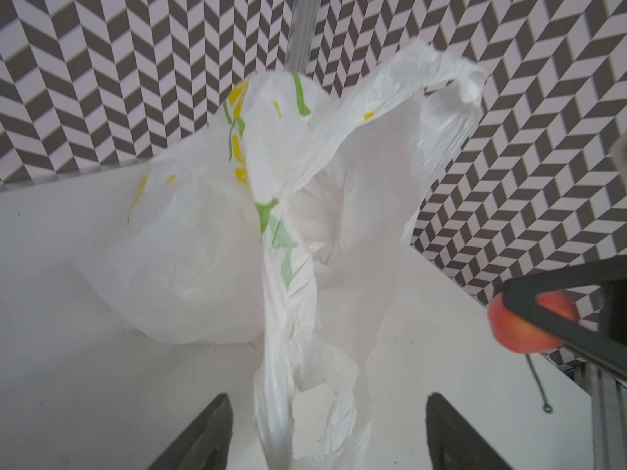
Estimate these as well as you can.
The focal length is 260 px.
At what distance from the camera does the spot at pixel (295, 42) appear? Roughly 0.506 metres.
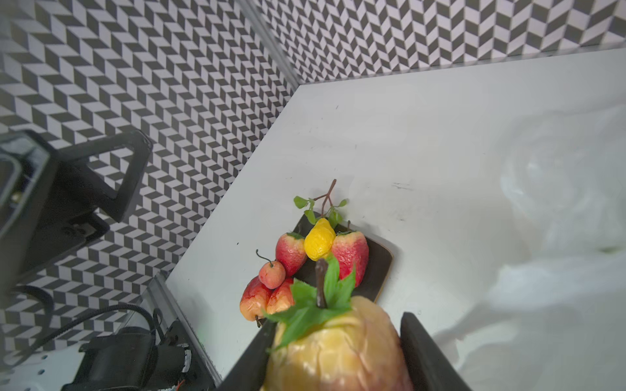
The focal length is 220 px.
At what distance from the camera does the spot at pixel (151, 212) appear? Roughly 0.586 metres.
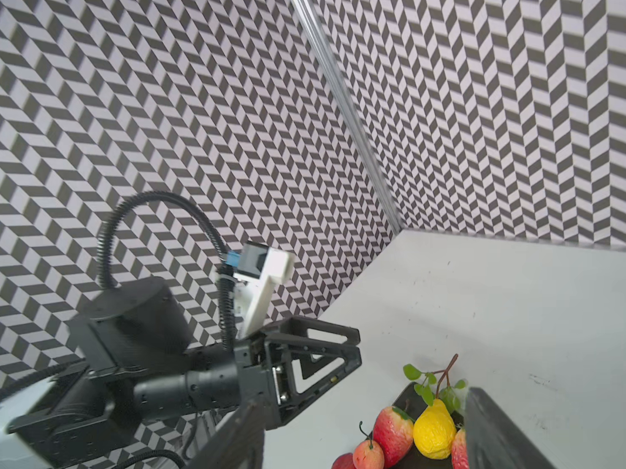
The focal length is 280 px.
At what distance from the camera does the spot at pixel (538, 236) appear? Roughly 0.530 metres.
